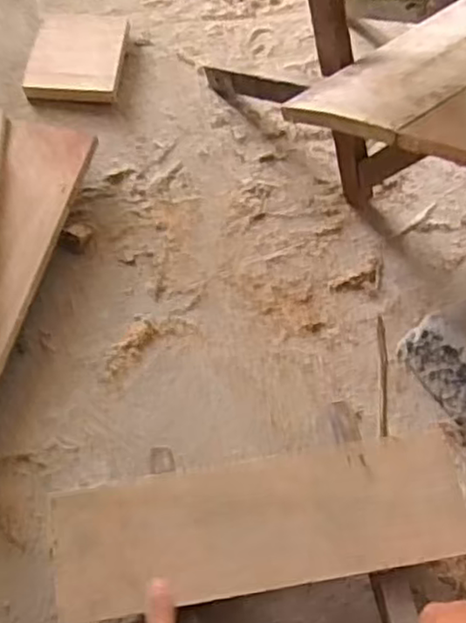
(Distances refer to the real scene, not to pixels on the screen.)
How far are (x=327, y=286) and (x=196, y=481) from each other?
0.919 ft

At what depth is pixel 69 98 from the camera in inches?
33.66

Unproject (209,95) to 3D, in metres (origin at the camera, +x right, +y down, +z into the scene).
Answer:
(-0.030, -0.264, 0.872)

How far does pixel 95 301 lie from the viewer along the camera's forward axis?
73.2 cm

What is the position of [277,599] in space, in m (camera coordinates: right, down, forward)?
(0.040, 0.261, 0.598)

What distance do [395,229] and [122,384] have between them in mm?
356

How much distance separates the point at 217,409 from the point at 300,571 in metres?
0.191

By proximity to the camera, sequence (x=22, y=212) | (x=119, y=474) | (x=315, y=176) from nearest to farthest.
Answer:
(x=119, y=474), (x=22, y=212), (x=315, y=176)

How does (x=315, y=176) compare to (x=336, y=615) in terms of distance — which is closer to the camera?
(x=336, y=615)

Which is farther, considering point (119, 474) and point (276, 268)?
point (276, 268)

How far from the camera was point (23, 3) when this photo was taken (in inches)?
36.78

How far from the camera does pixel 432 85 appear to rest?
602mm

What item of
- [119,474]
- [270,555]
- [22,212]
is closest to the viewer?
[270,555]

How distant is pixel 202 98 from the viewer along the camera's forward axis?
2.855 feet

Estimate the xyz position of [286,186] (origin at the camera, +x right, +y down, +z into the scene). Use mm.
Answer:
(62, -144, 815)

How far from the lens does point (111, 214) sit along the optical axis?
2.561 ft

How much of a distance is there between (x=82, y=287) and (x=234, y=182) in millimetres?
218

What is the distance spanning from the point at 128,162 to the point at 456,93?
38.6 centimetres

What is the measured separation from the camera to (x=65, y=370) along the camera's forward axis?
2.265 feet

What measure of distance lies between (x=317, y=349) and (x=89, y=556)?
31.7 centimetres

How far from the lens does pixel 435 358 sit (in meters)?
0.677

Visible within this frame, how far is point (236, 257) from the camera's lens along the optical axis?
2.503 feet
